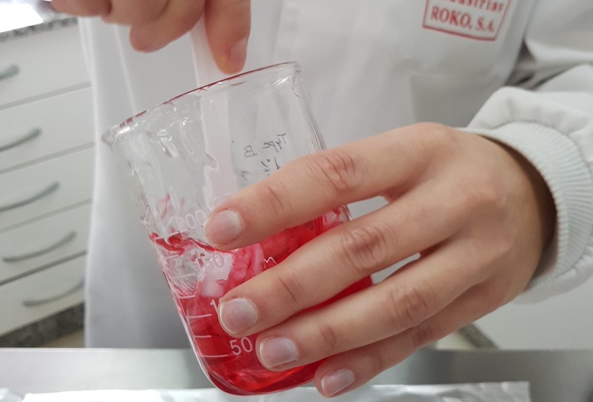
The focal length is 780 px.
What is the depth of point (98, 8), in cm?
28.4
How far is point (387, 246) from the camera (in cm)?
26.0
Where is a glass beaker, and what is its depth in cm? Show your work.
Pixel: (205, 176)
Opposite edges: (214, 84), (229, 392)
Span in pixels = √((229 - 214)² + (392 - 84)²) = 308 px
Actual span ≈ 10.4 cm
Distance from the camera = focal length · actual span / span in pixels = 780 · 10.4 / 308 = 26.3 cm
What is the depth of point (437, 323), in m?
0.290
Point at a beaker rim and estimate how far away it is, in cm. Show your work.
Pixel: (222, 85)
Opposite edges: (103, 134), (296, 62)
Span in pixels = √((296 - 103)² + (134 - 62)²) = 206 px
Actual span ≈ 6.9 cm
Distance from the camera = focal length · actual span / span in pixels = 780 · 6.9 / 206 = 26.1 cm
